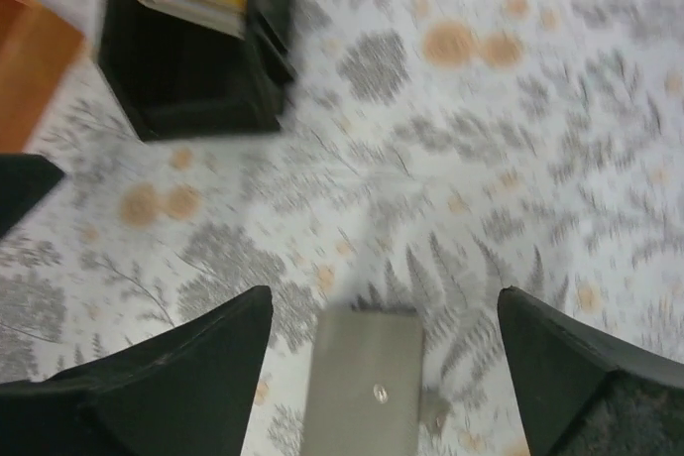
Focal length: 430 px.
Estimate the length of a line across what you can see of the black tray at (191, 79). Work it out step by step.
Actual size ≈ 13.5 cm
Opposite edges: (101, 70), (294, 70)
Apparent size = 294 - 101 = 193 px
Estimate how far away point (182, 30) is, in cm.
37.1
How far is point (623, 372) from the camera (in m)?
0.07
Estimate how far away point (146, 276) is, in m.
0.35
